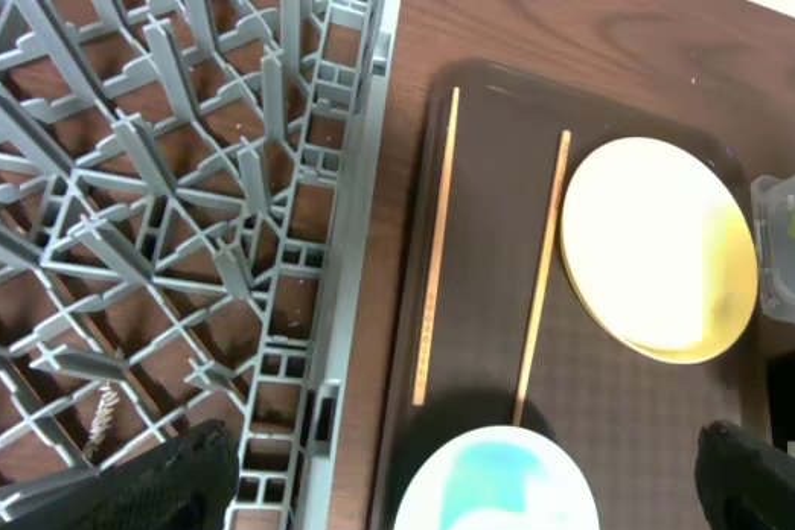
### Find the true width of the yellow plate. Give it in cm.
18.4 cm

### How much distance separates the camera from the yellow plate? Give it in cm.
41.0 cm

